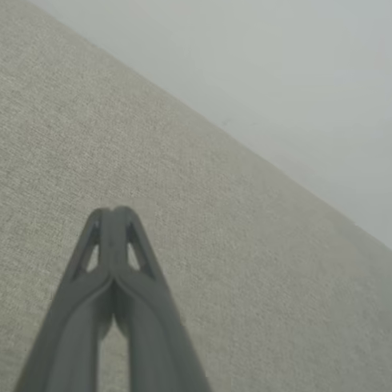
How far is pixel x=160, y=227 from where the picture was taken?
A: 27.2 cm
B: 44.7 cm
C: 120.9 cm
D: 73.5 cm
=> A
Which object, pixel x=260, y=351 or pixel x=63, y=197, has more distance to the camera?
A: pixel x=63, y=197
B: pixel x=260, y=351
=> B
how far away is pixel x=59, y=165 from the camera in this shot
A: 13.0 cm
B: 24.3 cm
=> B
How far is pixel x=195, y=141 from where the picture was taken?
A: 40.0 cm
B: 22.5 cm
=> A
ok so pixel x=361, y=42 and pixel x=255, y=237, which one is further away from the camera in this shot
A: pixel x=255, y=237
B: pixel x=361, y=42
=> B
